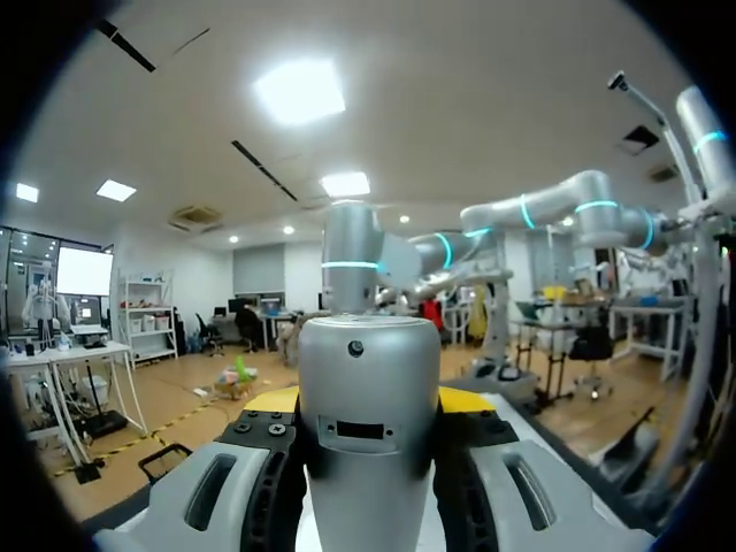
Input: Quick one: depth of the point at (406, 196)? Answer in a sentence.
Output: From the viewpoint of this photo, the point at (406, 196) is 3.68 m away.
Input: Camera-to-probe at (368, 403) range? Answer in a sentence.
Output: Along the camera's viewing axis, the probe at (368, 403) is 0.07 m out.
Input: Estimate how far from the lens the point at (452, 412) is. Answer in a sentence.
Output: The distance from the camera to the point at (452, 412) comes out to 0.08 m.
Input: For the log: distance between the point at (452, 412) and the probe at (368, 403)? Answer in a sentence.
Output: Measured in 3D, the distance from the point at (452, 412) to the probe at (368, 403) is 0.03 m.
Input: How far from the camera would you say the point at (332, 96) is? Answer in a sentence.
Output: From where the picture was taken, the point at (332, 96) is about 1.46 m away.
Input: Work out how far the point at (234, 171) is from the camera's viewpoint. Answer in a sentence.
Output: Along the camera's viewing axis, the point at (234, 171) is 2.39 m out.
